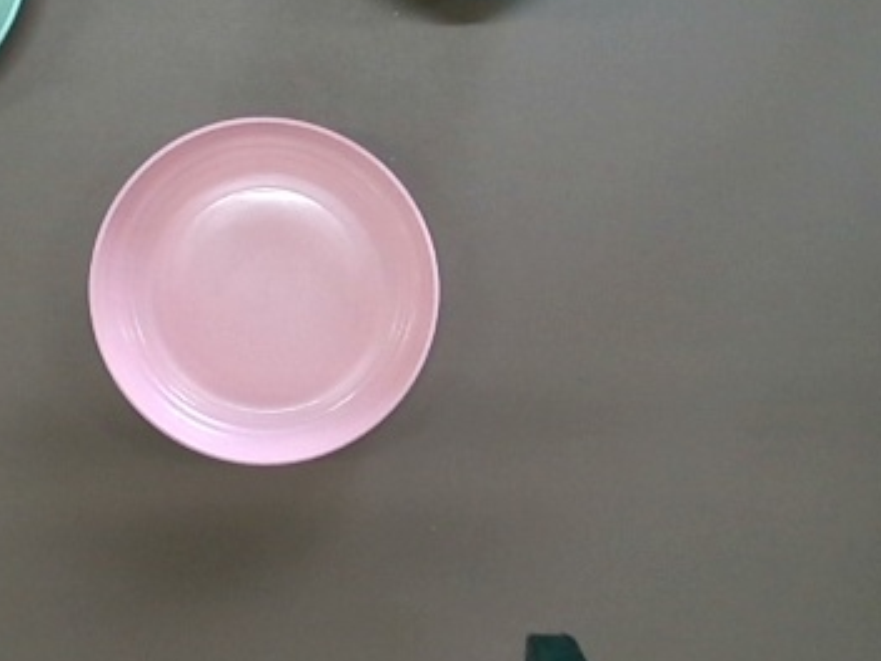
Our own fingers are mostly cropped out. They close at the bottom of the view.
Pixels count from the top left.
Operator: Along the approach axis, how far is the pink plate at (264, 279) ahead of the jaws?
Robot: 16.3 inches.
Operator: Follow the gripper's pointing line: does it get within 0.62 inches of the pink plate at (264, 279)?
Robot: No.
